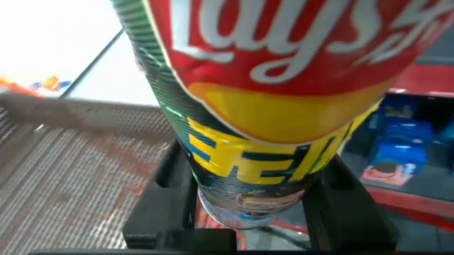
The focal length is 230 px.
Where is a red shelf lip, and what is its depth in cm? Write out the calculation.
Pixel: (426, 80)
Opposite edges: (421, 94), (422, 65)
Size in the image = √((422 − 421)² + (94 − 65)²) = 29 px
Real size ≈ 3.9 cm
Depth = focal length × real size / size in the image = 230 × 3.9 / 29 = 30.9 cm
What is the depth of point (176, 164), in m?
0.090
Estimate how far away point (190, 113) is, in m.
0.054
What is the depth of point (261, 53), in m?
0.039
